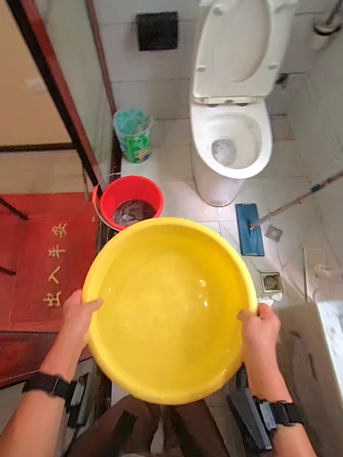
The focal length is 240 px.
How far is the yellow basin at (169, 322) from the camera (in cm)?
51.4
